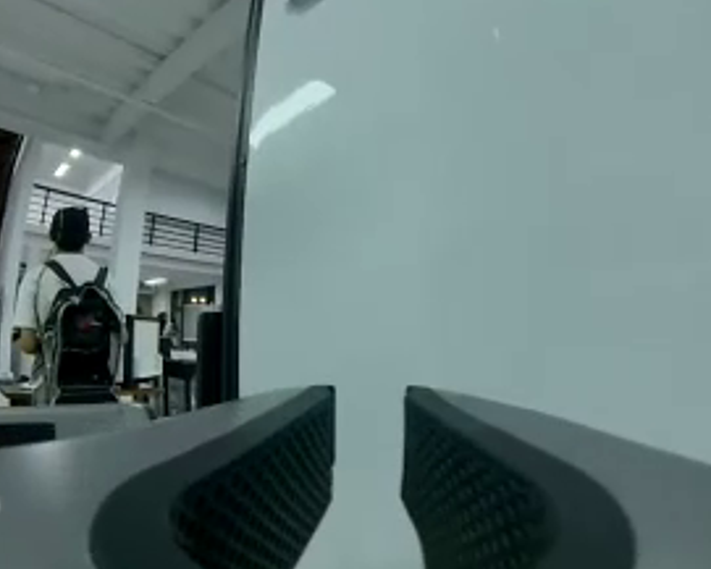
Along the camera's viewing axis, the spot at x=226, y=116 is 277.5 cm out.
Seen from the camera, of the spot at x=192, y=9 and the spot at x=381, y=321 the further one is the spot at x=192, y=9.
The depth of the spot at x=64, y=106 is 242.9 cm.
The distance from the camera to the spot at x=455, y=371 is 17.2 cm.
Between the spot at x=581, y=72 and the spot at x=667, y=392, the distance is 13.0 cm.
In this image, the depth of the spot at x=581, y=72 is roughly 13.5 cm.
